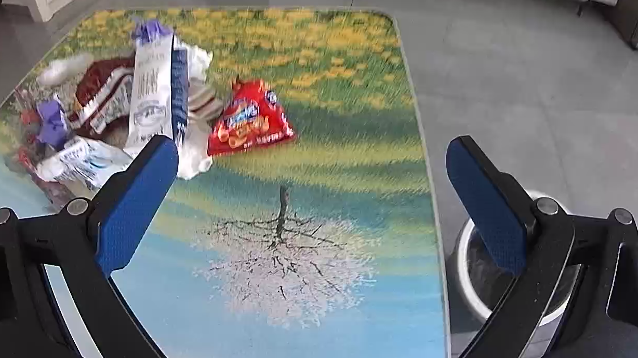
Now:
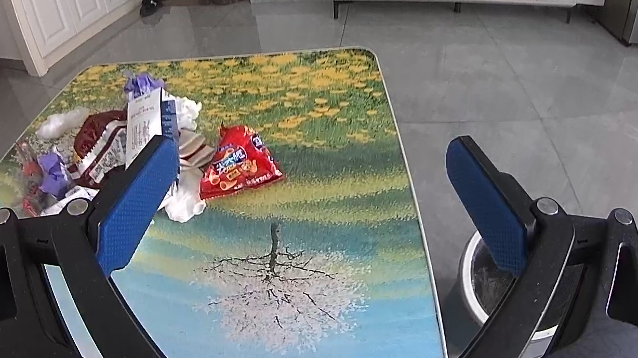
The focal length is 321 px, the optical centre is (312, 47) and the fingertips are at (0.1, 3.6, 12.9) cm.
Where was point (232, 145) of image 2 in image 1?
[245, 100]
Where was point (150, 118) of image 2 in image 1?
[160, 66]
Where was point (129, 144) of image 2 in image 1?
[135, 93]
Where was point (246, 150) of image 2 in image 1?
[259, 106]
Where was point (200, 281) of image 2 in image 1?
[202, 244]
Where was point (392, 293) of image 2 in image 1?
[401, 269]
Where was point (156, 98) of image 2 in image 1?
[167, 46]
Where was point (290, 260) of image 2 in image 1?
[298, 226]
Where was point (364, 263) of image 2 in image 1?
[375, 235]
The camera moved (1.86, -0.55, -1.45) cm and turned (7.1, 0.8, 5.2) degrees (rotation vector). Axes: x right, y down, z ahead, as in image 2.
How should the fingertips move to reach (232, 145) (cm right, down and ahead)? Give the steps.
In image 1: (245, 100)
Lens distortion: too large to triangulate
Depth by eye ≈ 29.9 cm
Right of the camera ≈ -7.9 cm
Down from the camera ≈ 9.7 cm
From the fingertips = (right, down, depth) − fingertips = (-7.9, 9.7, 29.9) − (0.1, 3.6, 12.9) = (-8.0, 6.1, 17.0) cm
Would closing now pinch that exact spot? no
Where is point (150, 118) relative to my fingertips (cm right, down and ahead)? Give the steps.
In image 1: (160, 66)
Lens distortion: too large to triangulate
Depth by eye ≈ 30.8 cm
Right of the camera ≈ -17.4 cm
Down from the camera ≈ 7.6 cm
From the fingertips = (right, down, depth) − fingertips = (-17.4, 7.6, 30.8) − (0.1, 3.6, 12.9) = (-17.5, 4.0, 17.9) cm
Would closing now pinch that exact spot? no
